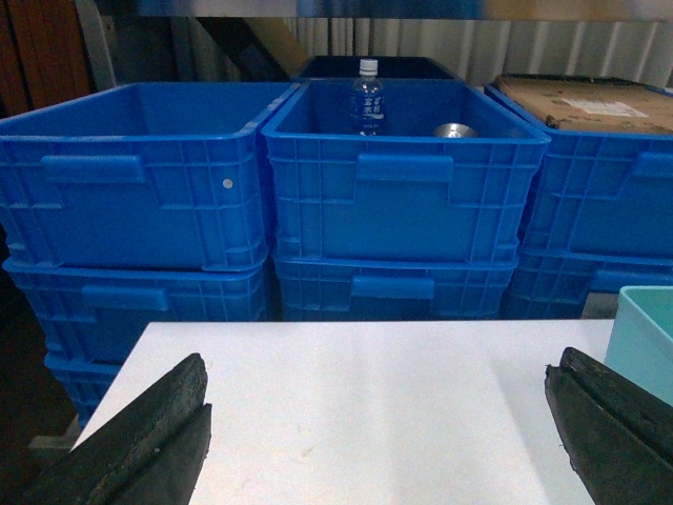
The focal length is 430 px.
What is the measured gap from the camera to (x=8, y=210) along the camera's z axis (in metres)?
0.471

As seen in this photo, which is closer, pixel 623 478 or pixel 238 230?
pixel 623 478

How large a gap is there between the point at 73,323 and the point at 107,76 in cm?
46.3

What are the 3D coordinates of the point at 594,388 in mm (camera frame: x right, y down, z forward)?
(51, 26, 87)

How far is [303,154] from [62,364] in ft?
1.468

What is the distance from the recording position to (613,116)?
0.609 metres

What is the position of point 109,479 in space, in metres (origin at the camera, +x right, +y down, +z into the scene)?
(-0.036, 0.033, 0.065)

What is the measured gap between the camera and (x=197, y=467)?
10.5cm

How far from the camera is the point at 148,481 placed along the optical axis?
0.248ft

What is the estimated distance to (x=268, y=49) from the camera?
119.3 centimetres

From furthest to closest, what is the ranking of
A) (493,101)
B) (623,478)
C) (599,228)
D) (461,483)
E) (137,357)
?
(493,101) > (599,228) > (137,357) > (461,483) > (623,478)

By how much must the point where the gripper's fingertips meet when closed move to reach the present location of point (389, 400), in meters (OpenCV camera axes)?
(0.033, 0.111, 0.315)

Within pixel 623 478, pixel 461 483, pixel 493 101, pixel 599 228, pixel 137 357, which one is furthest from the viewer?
pixel 493 101

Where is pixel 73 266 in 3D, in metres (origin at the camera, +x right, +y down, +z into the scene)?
(-0.331, 0.004, 0.513)

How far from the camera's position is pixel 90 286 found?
51.3cm

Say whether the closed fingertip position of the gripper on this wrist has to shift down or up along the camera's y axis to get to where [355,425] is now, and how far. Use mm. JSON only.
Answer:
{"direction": "down", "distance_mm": 126}

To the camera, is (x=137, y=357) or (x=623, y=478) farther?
(x=137, y=357)

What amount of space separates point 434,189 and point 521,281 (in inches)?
8.26

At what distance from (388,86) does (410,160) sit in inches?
16.59

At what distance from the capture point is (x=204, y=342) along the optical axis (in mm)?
484

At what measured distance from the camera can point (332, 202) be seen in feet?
1.621

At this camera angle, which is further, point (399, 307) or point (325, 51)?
point (325, 51)

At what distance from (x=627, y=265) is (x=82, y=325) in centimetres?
71.4

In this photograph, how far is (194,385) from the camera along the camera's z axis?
9.3 cm

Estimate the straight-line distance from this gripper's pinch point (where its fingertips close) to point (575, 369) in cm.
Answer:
4.2

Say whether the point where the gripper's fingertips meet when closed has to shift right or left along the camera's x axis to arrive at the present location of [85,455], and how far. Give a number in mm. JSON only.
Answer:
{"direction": "left", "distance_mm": 51}

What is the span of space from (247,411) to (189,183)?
0.784 ft
